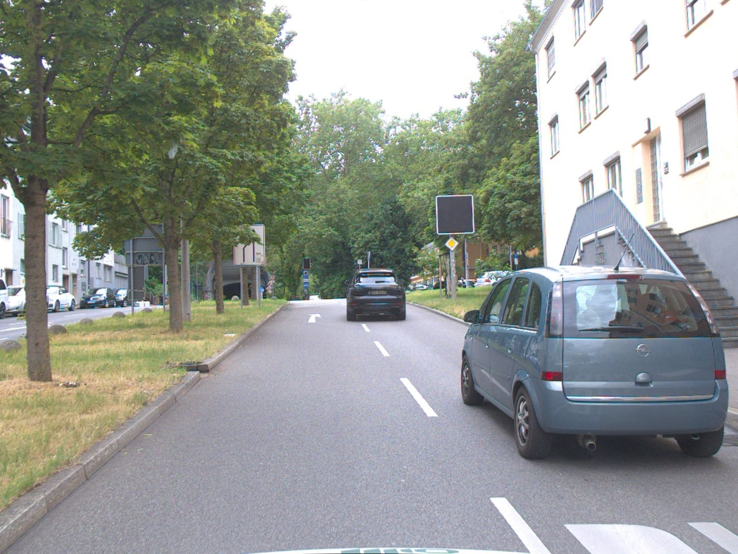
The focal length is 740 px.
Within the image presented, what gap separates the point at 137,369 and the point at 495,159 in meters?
29.2

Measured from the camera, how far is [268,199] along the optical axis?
2693cm

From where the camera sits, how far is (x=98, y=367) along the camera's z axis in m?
11.2

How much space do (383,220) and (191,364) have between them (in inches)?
2245

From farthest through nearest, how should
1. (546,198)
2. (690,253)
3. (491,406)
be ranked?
(546,198) > (690,253) > (491,406)

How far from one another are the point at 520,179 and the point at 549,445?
25.5 m

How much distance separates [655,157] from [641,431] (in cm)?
1509

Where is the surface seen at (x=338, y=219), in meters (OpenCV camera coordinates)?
(-2.89, -5.17, 70.05)

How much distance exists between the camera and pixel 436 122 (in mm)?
68136

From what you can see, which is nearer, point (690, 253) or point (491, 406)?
point (491, 406)

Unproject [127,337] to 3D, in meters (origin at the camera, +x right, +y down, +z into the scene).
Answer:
(-5.53, 1.32, 16.98)

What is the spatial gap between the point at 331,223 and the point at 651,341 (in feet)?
232

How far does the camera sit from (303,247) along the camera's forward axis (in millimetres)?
79409

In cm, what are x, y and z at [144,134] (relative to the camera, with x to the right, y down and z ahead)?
(-315, -191, 1042)

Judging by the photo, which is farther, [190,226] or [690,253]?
[190,226]

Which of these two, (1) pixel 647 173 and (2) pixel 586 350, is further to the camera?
(1) pixel 647 173

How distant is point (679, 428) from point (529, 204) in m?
25.5

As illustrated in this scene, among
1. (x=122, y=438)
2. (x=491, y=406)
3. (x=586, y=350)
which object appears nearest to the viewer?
(x=586, y=350)

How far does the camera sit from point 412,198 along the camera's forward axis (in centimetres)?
6594

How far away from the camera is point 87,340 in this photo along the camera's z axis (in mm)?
16075

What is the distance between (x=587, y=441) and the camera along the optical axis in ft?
17.9

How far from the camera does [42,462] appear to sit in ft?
18.5

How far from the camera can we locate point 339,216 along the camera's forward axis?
70.0m
